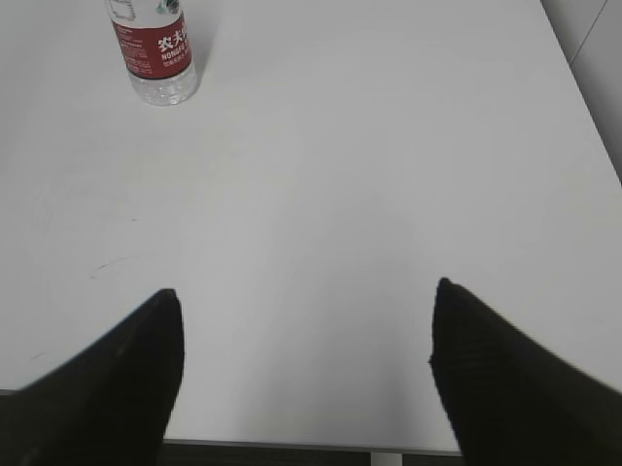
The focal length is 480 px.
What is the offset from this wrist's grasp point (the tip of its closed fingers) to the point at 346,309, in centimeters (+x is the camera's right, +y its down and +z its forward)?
(2.5, 4.3, 22.8)

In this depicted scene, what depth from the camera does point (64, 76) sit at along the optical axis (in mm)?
489

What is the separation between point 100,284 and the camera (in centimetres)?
35.2

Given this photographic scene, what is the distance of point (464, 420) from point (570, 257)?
12.99 inches

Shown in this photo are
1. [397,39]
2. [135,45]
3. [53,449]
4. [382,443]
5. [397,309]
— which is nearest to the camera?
[53,449]

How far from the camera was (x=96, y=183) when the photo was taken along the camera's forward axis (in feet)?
1.34

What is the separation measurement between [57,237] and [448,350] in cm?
35.2

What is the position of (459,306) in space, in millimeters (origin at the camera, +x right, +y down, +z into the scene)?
(32, 20, 104)

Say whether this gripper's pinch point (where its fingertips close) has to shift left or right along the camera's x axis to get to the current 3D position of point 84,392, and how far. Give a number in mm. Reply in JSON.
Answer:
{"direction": "left", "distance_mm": 35}

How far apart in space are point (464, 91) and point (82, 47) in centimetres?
41.1

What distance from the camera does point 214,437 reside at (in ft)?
0.97

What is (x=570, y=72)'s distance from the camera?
53.1 centimetres

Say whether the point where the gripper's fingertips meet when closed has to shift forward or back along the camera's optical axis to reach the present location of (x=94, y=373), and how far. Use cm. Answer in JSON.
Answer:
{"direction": "back", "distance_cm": 4.0}

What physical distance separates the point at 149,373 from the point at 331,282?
0.886 feet

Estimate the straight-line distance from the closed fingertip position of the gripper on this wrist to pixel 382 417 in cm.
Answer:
21.6

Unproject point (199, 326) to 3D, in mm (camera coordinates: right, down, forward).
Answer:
(-80, 78, 336)

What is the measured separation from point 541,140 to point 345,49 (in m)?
0.23

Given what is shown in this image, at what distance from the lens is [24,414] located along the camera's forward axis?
2.75 inches

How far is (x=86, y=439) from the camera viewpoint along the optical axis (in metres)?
0.07

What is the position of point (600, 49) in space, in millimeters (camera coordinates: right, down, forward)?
(322, -186, 540)

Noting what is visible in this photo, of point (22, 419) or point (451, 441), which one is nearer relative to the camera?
point (22, 419)

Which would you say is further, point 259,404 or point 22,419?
point 259,404

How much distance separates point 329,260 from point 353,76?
233 millimetres

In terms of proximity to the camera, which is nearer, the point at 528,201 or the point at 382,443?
the point at 382,443

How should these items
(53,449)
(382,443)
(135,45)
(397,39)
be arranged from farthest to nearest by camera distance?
(397,39) > (135,45) > (382,443) > (53,449)

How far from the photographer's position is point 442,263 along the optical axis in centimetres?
37.6

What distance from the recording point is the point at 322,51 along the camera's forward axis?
1.753 ft
